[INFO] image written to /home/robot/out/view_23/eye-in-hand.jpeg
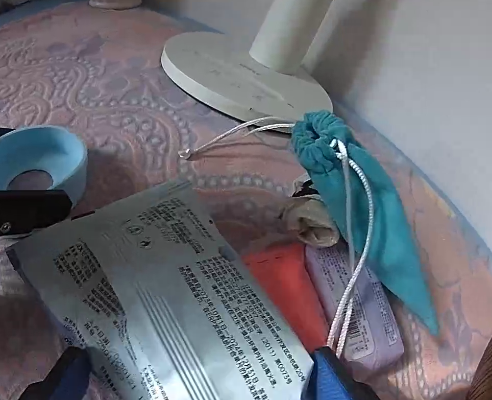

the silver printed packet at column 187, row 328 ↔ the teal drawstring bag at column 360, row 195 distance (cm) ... 9
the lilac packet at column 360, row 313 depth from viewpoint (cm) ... 14
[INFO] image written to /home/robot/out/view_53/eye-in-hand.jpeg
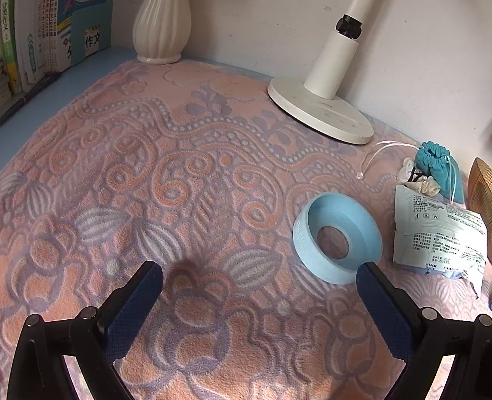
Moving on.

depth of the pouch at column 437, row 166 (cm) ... 18
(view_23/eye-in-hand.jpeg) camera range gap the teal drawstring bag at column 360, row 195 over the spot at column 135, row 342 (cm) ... 3
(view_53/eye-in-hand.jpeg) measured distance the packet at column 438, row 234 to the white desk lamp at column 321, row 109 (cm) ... 20
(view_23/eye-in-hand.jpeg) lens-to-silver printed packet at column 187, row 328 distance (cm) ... 9
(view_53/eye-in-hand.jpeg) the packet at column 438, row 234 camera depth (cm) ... 16
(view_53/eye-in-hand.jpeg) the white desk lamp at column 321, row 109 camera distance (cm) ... 26
